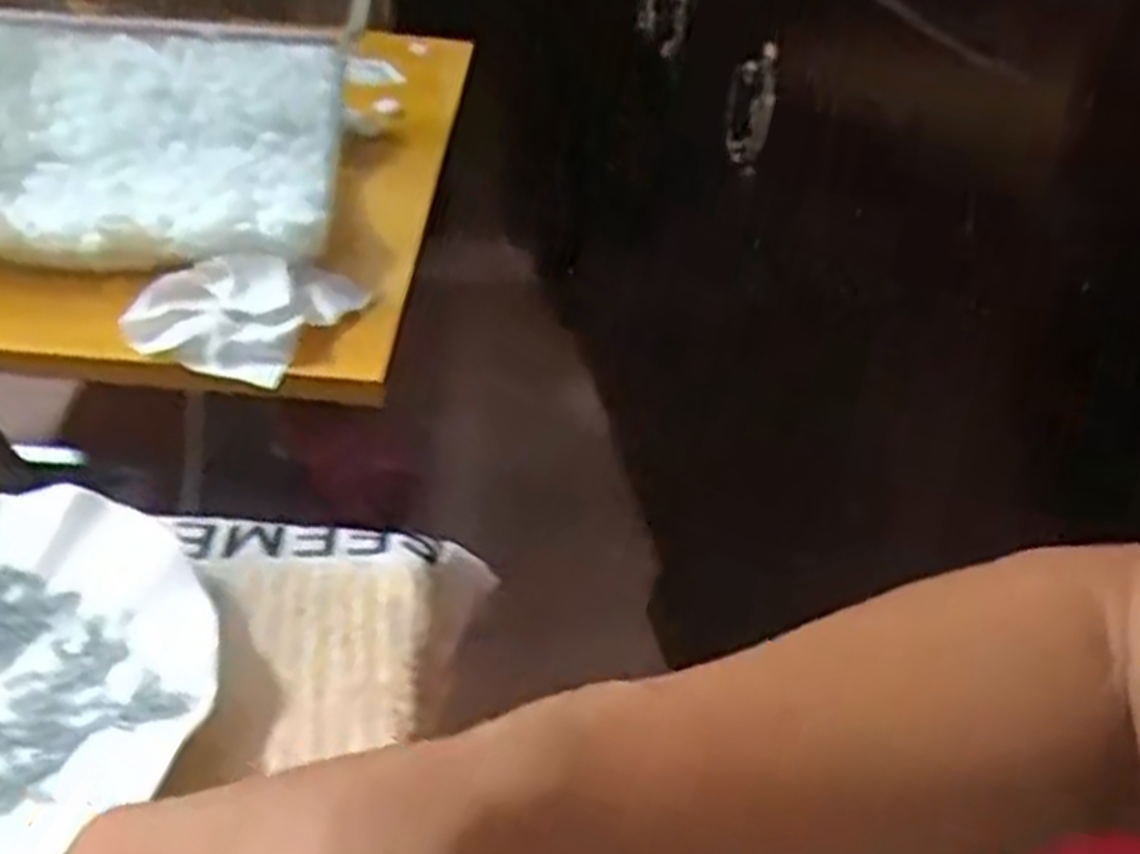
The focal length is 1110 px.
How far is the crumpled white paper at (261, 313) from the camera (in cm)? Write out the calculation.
Endpoints: (119, 328), (372, 294)
Real span ≈ 13.1 cm
Span in pixels = √((372 - 119)² + (328 - 294)²) = 255 px
Distance from the camera = focal length × real span / span in pixels = 1110 × 13.1 / 255 = 57.0 cm
